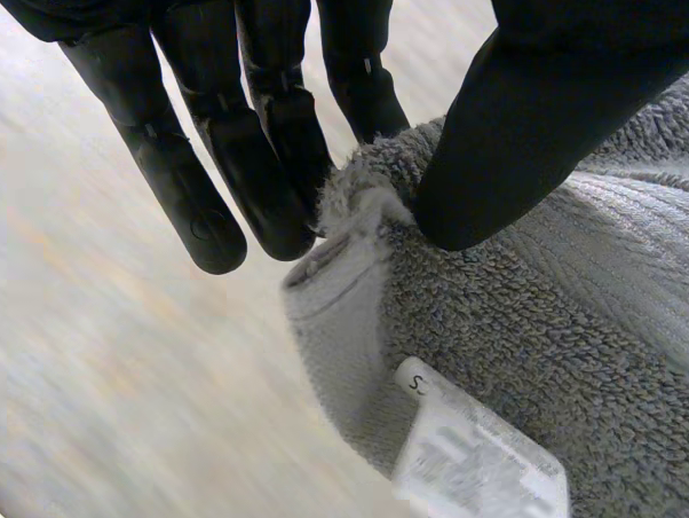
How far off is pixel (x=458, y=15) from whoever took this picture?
0.642 meters
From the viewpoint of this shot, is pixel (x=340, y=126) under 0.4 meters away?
no
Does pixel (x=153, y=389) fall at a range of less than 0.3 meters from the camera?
no
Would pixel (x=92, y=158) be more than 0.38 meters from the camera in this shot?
yes
